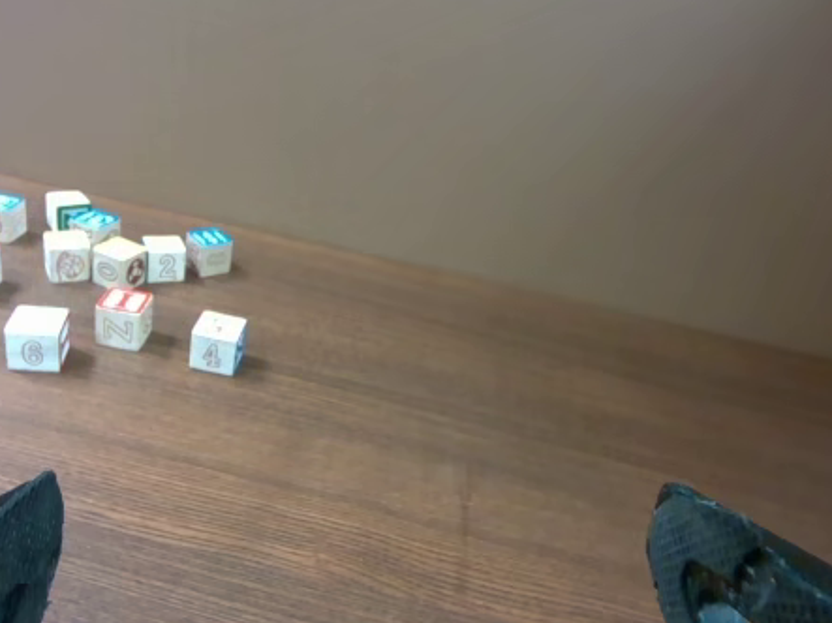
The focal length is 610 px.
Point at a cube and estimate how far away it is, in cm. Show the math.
Position in the image: (34, 329)
Opposite edges: (36, 306), (36, 370)
Apparent size = 370 − 306 = 64 px
Actual size ≈ 3.9 cm
Depth = focal length × actual size / apparent size = 610 × 3.9 / 64 = 37.2 cm
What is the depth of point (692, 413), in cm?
48.2
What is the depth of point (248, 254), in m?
0.575
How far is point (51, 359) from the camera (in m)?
0.371
